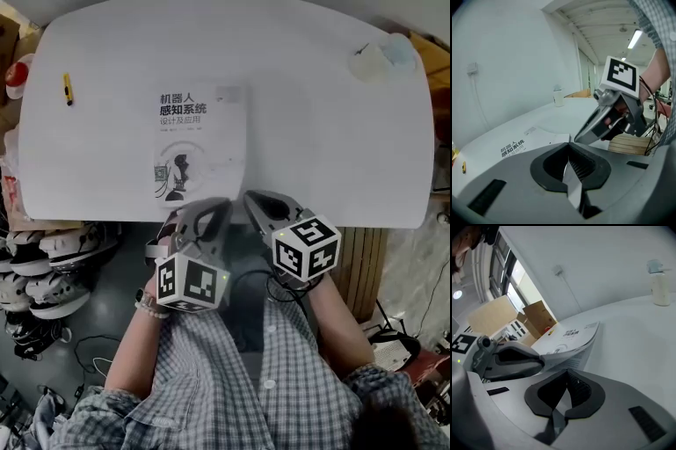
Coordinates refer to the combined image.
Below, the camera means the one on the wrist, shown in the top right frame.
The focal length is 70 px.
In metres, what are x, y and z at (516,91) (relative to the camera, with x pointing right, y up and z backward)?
(-0.454, 0.195, -0.536)

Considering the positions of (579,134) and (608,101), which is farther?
(579,134)

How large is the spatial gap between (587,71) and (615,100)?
11.410 feet

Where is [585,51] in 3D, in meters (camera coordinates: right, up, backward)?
(0.899, 2.567, -2.137)

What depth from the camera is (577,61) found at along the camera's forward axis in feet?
4.74

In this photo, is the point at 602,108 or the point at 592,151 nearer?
the point at 592,151

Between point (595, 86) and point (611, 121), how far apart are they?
513.7 centimetres

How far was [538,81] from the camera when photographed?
0.71 metres

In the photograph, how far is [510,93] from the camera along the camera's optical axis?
50.0 centimetres

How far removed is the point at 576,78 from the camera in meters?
1.51

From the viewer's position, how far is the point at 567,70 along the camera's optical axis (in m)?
1.14

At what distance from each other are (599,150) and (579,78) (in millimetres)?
1853

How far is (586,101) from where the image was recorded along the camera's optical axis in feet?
1.88

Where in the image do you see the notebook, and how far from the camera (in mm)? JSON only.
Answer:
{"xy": [517, 146], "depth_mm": 189}

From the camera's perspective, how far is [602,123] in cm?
10.1

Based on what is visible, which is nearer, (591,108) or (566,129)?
(566,129)

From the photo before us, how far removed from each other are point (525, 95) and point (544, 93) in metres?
0.26

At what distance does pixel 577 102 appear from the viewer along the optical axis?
0.59 m
